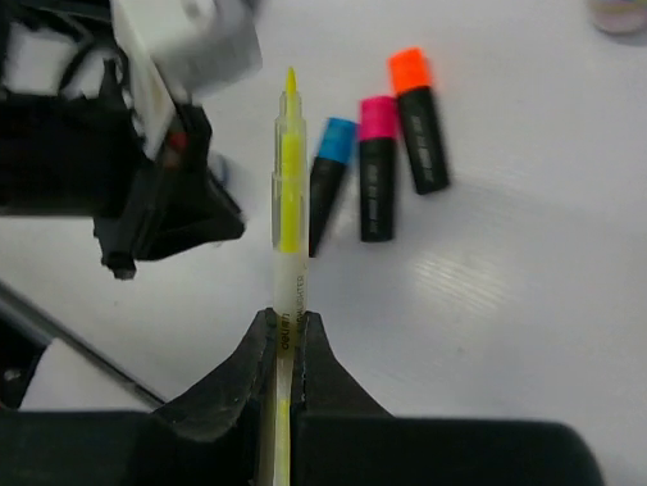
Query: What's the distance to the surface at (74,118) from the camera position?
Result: ~215 millimeters
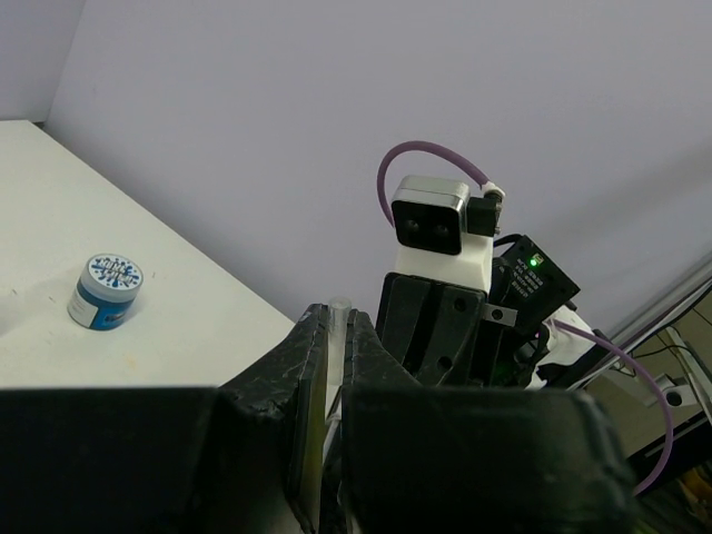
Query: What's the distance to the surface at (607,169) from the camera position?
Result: ~618 millimeters
